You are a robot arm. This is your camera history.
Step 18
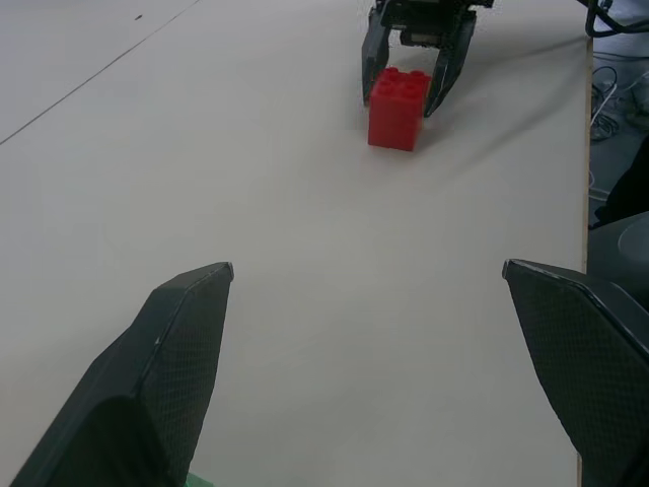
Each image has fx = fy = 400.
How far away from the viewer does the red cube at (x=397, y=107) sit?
236 mm

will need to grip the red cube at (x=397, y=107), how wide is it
33 mm

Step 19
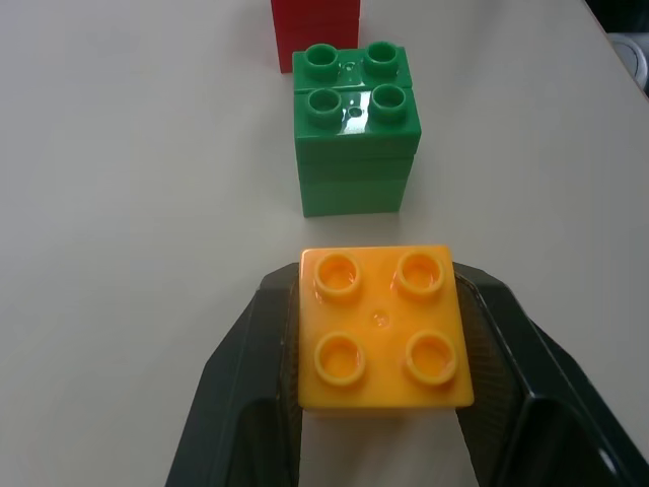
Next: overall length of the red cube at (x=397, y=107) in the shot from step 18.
48 mm

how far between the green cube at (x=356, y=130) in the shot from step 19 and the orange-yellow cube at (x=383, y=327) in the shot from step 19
47 mm

